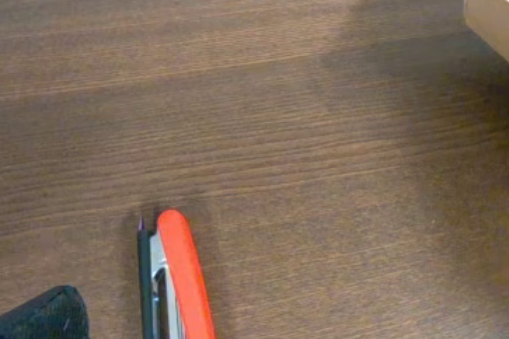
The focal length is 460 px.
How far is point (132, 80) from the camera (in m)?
0.352
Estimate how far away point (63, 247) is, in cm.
30.1
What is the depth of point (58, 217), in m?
0.308
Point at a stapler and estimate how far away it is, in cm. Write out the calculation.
Pixel: (171, 278)
Edge pixels: (140, 301), (207, 295)
Apparent size = sqrt((207 - 140)^2 + (301 - 295)^2) = 67 px
Physical size: about 4.2 cm
Distance = focal length * physical size / apparent size = 460 * 4.2 / 67 = 28.8 cm
